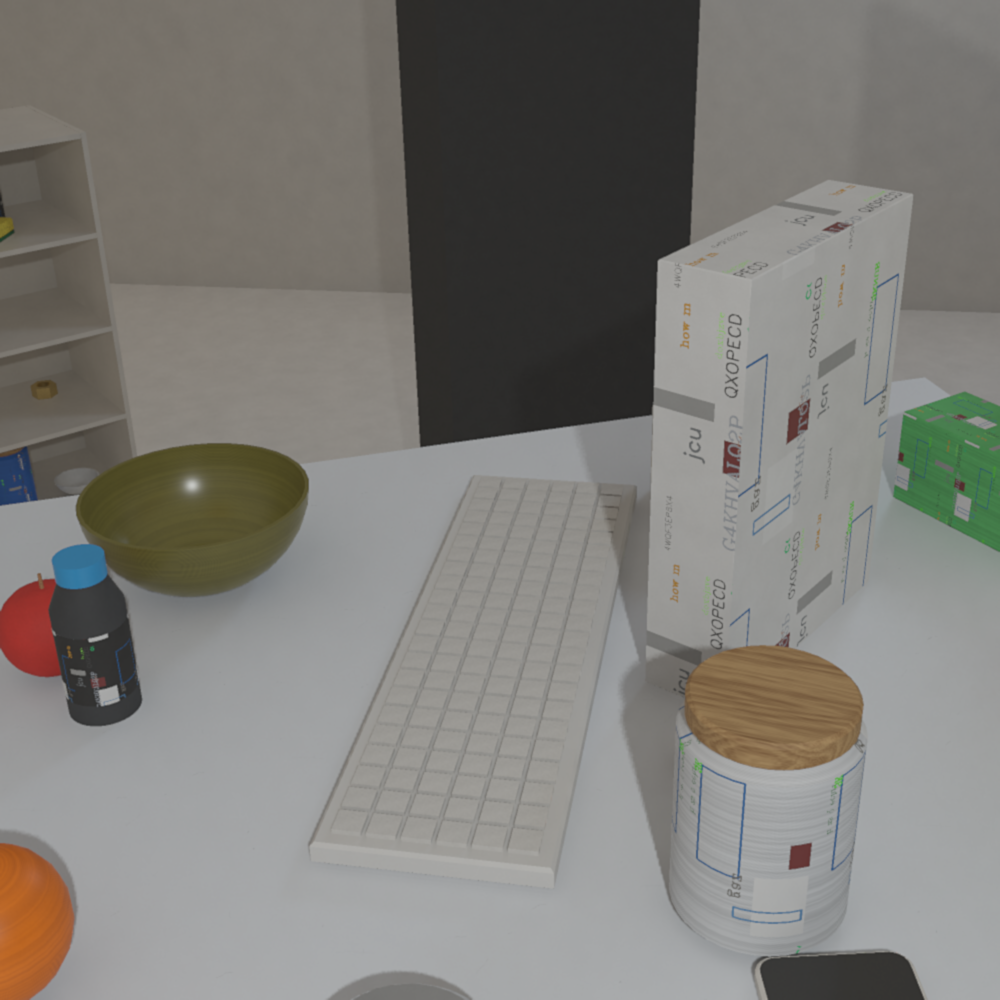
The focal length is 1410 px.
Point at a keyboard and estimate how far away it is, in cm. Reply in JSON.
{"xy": [488, 691], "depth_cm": 85.2}
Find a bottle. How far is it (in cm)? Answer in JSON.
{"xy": [93, 639], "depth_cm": 83.0}
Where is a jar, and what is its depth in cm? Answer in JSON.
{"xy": [766, 799], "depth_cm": 63.1}
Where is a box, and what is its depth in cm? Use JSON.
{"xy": [770, 422], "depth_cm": 78.9}
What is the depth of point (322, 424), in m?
3.161
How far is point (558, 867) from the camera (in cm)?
73.7
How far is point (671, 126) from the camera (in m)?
1.847
